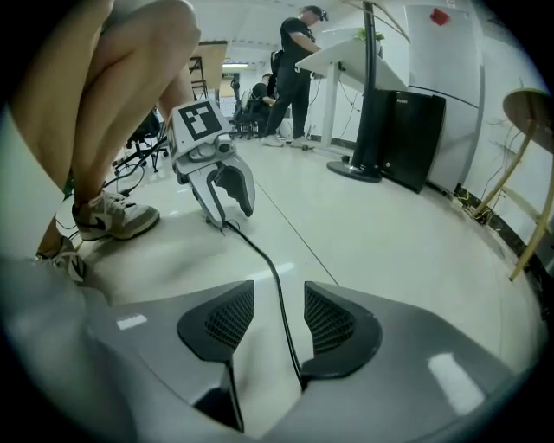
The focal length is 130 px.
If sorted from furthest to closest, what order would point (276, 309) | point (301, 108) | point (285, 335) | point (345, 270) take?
point (301, 108), point (345, 270), point (276, 309), point (285, 335)

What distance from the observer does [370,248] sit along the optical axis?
0.682 feet

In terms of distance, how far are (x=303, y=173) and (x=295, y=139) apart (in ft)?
3.173

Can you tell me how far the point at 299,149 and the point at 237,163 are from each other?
1163mm

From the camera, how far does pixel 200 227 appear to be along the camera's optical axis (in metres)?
0.236

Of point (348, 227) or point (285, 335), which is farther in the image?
point (348, 227)

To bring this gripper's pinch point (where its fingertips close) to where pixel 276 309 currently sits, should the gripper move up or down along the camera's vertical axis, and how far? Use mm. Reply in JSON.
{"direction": "down", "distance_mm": 50}

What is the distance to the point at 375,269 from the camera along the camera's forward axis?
0.173 m

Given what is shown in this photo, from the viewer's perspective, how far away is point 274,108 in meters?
1.091

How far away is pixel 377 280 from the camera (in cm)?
15.7

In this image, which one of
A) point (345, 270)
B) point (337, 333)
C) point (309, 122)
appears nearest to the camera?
point (337, 333)

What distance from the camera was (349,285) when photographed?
0.510 ft

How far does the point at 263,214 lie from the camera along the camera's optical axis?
0.929 ft

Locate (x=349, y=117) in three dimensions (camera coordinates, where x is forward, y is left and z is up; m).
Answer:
(1.515, -1.059, 1.525)

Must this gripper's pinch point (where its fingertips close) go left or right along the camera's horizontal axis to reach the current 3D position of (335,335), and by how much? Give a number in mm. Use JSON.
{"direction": "right", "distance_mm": 43}

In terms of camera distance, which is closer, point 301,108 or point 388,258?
point 388,258

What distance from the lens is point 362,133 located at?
1.636 feet

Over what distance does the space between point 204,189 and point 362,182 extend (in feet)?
1.862

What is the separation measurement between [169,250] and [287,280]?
205 mm

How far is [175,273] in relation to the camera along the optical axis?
0.152 m

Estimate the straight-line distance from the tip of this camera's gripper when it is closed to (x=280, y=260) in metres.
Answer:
0.082

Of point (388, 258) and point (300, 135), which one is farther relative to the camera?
point (300, 135)

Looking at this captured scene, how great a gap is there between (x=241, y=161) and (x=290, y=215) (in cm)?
14.8

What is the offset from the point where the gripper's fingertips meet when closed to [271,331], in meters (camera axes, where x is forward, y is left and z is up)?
(0.004, 0.000, -0.065)

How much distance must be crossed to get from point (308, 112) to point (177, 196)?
296.8cm

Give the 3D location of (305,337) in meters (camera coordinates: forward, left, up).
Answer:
(0.106, -0.028, -0.123)

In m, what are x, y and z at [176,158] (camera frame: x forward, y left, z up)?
(0.152, 0.150, 0.089)
